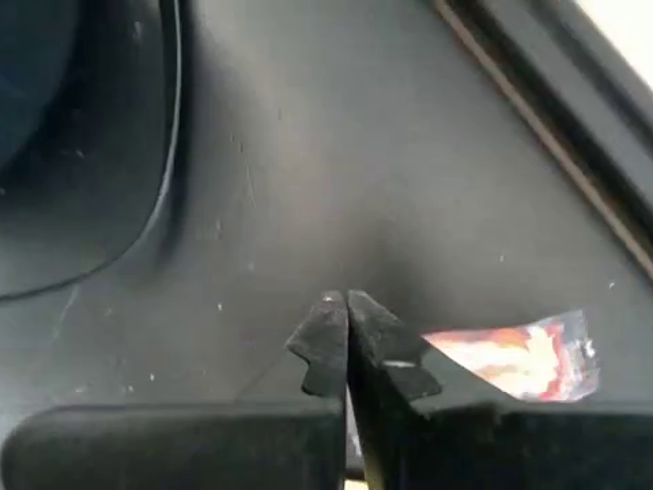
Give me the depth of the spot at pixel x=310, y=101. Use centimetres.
14.9 centimetres
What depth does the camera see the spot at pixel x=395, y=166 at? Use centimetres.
14.4 centimetres
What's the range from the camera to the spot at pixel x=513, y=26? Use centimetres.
13.4 centimetres
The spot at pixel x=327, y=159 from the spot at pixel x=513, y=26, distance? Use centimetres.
6.8 centimetres
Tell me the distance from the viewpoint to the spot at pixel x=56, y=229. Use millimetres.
156 millimetres
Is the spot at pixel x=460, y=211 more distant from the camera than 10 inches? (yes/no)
no
